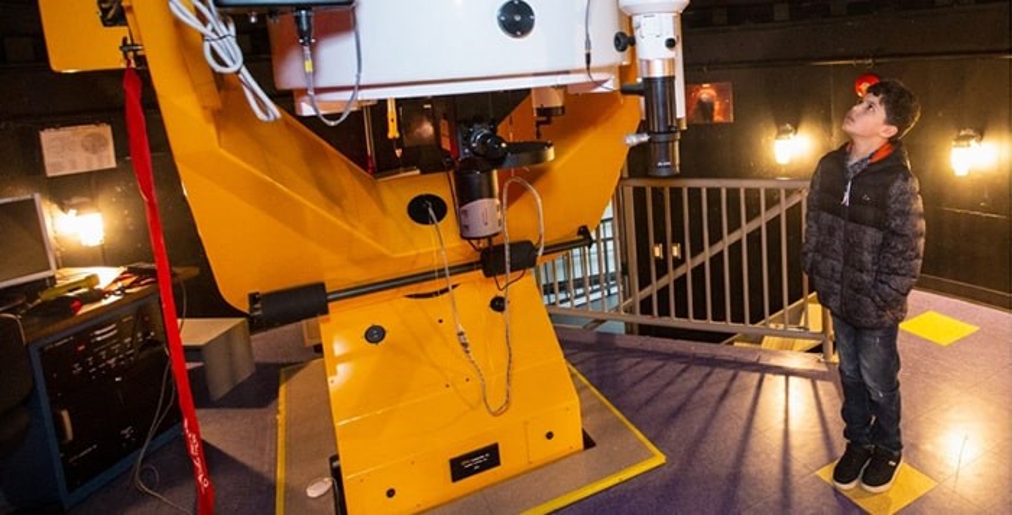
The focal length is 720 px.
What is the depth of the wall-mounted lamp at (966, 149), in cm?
461.3
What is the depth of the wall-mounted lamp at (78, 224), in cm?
393.0
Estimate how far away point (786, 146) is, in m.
5.770
